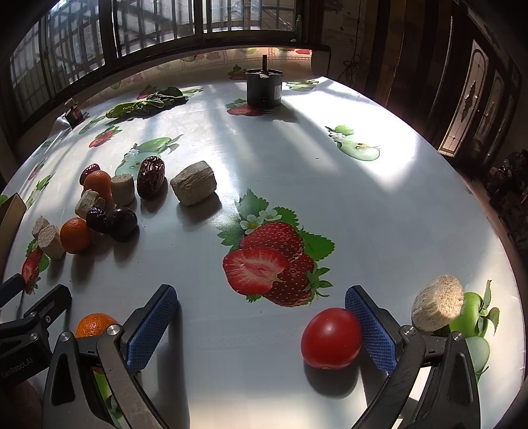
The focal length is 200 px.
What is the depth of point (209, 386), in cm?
7.9
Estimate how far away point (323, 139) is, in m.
0.217
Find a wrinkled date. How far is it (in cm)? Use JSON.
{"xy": [151, 175], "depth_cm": 14.7}
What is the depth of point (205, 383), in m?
0.080
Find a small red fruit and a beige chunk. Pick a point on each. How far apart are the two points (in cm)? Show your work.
Small red fruit: at (251, 270), depth ≈ 12.1 cm
Beige chunk: at (195, 183), depth ≈ 13.8 cm
Offset across the image ≈ 7.1 cm
Depth offset = 13.8 - 12.1 = 1.7 cm
Total distance = sqrt(offset across the image^2 + depth offset^2) = sqrt(7.1^2 + 1.7^2) = 7.3 cm
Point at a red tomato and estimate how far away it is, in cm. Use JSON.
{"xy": [330, 341], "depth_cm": 7.4}
